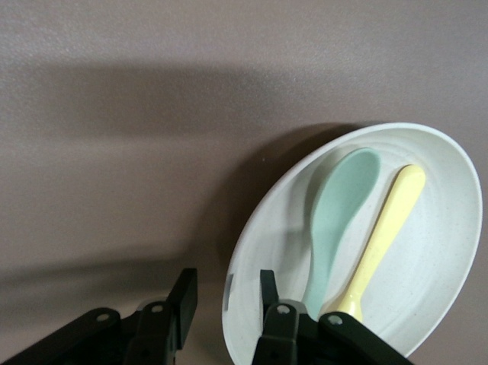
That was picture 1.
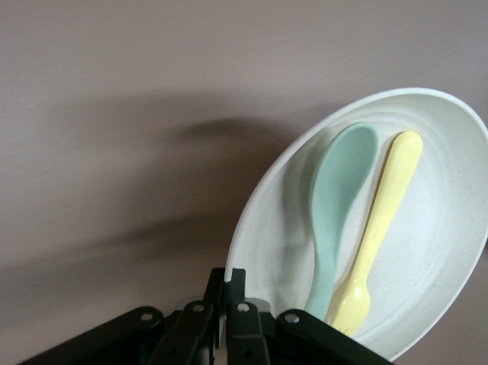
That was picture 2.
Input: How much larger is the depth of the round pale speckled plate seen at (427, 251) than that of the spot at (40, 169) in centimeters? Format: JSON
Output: {"value_cm": 3.9}
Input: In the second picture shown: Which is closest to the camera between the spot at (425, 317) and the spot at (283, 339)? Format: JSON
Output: {"value": "spot at (283, 339)"}
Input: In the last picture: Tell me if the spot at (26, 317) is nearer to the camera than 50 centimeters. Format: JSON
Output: {"value": true}
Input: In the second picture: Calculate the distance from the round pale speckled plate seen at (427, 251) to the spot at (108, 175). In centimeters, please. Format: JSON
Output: {"value_cm": 23.1}
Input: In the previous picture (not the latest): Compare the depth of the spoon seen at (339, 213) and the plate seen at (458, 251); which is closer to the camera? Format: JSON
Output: {"value": "spoon"}
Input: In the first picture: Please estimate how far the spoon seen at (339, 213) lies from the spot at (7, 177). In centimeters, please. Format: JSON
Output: {"value_cm": 17.0}
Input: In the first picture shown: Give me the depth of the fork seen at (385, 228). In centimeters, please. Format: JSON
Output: {"value_cm": 20.7}
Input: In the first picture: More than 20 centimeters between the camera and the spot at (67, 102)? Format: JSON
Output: {"value": false}
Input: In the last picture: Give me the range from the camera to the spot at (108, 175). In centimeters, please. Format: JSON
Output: {"value_cm": 19.2}
